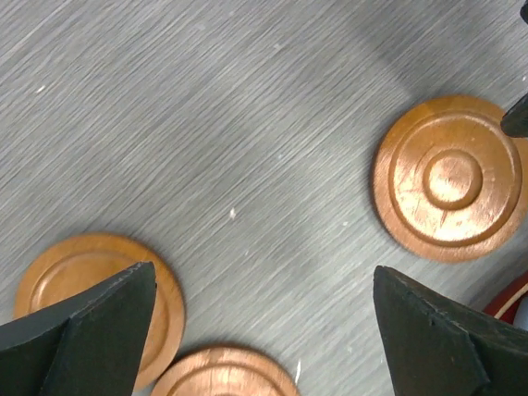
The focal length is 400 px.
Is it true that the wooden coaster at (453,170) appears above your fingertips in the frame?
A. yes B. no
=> A. yes
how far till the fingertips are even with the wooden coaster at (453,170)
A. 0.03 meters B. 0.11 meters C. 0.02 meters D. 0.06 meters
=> B. 0.11 meters
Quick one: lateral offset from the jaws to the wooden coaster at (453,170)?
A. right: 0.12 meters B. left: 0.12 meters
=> A. right: 0.12 meters
